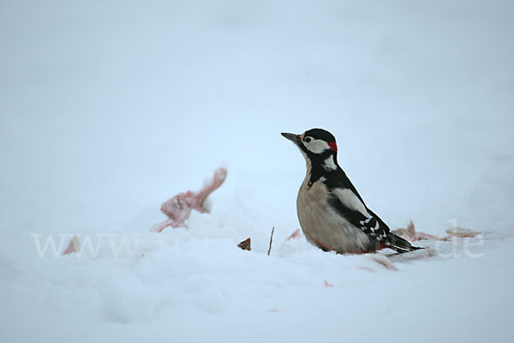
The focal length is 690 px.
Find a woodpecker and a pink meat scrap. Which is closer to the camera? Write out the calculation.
Woodpecker: at (337, 202), depth ≈ 73.1 cm
Pink meat scrap: at (188, 203), depth ≈ 83.1 cm
Depths: 73.1 < 83.1
Closer to the camera: woodpecker
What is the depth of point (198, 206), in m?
0.84
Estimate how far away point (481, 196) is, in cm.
91.9
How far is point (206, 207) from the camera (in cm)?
85.1
